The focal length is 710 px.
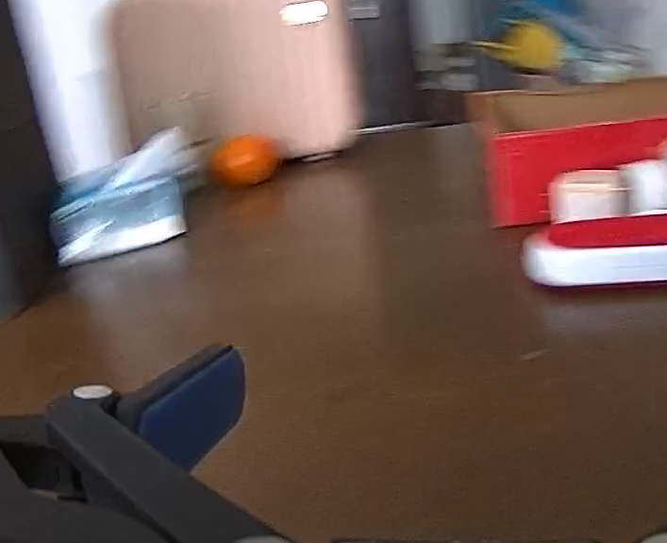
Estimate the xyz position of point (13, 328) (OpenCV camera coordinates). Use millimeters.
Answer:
(-236, 47, 480)

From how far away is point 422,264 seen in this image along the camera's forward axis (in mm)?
469

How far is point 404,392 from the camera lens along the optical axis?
1.066 ft

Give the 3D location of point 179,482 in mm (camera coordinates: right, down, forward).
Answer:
(-19, 25, 79)

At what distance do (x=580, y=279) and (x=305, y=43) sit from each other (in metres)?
0.509

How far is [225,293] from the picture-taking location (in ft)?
1.587

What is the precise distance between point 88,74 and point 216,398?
3.102 meters

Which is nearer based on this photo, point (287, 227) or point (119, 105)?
point (287, 227)

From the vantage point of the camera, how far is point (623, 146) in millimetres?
472

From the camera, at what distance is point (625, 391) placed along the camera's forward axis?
286mm

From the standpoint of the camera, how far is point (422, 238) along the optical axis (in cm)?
51.8

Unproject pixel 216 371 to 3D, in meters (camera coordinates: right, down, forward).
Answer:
(-0.022, 0.019, 0.131)

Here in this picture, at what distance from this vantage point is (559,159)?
48.3 centimetres

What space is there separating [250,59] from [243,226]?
0.258m

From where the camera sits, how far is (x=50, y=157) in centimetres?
64.8

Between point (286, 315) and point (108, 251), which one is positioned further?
point (108, 251)

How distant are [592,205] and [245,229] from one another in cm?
30.3

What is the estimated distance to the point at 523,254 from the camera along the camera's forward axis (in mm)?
456

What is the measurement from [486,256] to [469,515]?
0.252m

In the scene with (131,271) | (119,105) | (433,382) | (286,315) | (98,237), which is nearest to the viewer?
(433,382)

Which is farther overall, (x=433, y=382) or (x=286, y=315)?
(x=286, y=315)

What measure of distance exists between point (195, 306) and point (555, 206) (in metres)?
0.267

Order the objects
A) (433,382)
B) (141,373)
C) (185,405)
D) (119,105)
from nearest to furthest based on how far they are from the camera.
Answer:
(185,405) < (433,382) < (141,373) < (119,105)
